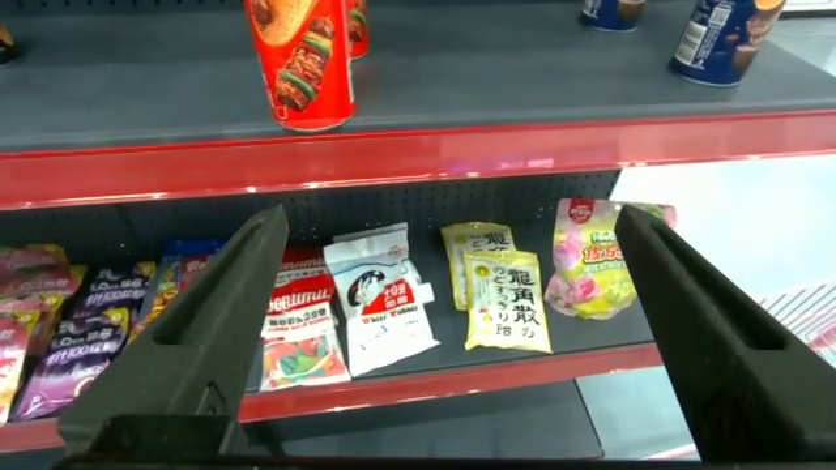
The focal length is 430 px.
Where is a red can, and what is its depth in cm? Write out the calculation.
Location: (301, 33)
Edges: (263, 67), (349, 60)
Span in the image = sqrt((349 - 263)**2 + (67 - 60)**2) = 86 px
Physical span ~ 5.9 cm
Distance = focal length * physical span / span in the image = 430 * 5.9 / 86 = 29.5 cm
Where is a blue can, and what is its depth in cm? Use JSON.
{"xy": [729, 24], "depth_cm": 37.7}
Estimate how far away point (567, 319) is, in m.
0.72
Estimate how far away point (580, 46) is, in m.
0.47
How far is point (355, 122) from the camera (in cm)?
33.8
